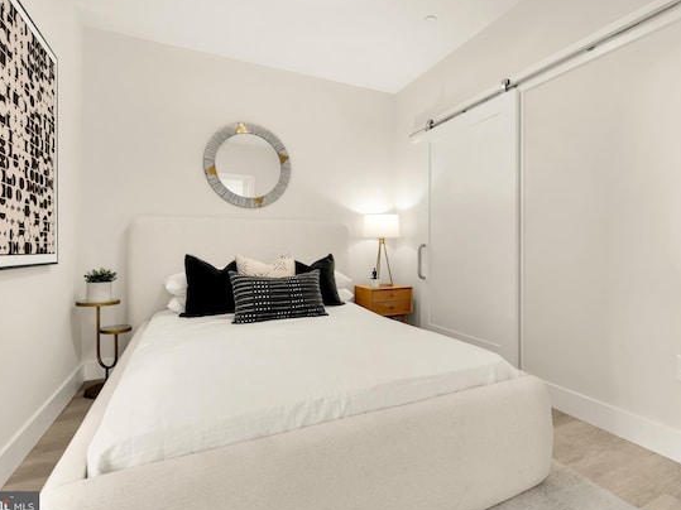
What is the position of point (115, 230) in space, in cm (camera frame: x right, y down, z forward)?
(-168, -19, 293)

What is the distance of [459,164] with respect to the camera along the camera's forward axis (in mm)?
3002

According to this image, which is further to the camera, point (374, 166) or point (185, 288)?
point (374, 166)

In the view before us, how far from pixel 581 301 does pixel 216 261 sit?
2.55 metres

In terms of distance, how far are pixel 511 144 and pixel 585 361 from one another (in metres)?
1.43

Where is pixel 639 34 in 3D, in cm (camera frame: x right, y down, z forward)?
(147, -108, 179)

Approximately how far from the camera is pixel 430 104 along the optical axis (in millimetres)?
3372

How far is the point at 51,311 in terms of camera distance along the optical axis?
221 cm

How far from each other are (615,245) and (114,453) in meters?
2.27

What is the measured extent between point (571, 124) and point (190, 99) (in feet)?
9.10

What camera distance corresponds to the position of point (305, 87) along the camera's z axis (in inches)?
138

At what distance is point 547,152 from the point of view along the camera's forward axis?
7.50 ft

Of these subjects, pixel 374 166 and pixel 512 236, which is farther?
pixel 374 166

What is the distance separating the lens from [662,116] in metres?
1.71

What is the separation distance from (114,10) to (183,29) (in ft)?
1.42

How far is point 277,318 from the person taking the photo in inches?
91.0

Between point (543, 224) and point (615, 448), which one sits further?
point (543, 224)

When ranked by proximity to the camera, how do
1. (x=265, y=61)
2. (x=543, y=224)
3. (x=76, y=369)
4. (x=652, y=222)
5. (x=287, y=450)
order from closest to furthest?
(x=287, y=450) → (x=652, y=222) → (x=543, y=224) → (x=76, y=369) → (x=265, y=61)

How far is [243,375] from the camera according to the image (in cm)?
133

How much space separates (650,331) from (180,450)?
2.07 metres

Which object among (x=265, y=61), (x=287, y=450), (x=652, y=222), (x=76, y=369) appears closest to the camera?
(x=287, y=450)

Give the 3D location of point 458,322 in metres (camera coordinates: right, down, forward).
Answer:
(0.96, 0.55, 3.06)

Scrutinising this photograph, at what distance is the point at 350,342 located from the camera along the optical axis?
5.70 feet
